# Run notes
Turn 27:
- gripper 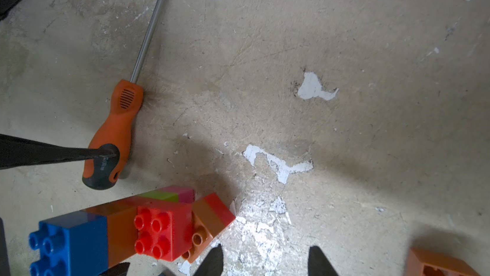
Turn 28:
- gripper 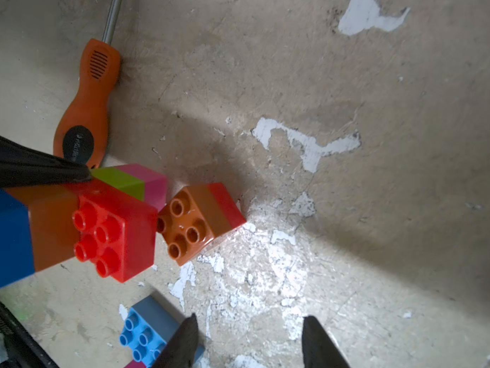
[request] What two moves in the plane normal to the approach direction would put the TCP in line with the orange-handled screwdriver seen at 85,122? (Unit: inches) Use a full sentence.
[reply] Before approaching the orange-handled screwdriver seen at 85,122, the arm must first move 4.9 in left and 2.1 in up.
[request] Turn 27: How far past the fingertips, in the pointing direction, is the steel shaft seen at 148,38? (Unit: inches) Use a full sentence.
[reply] The approach-axis offset between the TCP and the steel shaft seen at 148,38 is 6.3 in.
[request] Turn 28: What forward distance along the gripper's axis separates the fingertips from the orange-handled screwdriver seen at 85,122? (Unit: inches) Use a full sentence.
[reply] Along where the gripper points, the separation between its tips and the orange-handled screwdriver seen at 85,122 is 4.7 in.
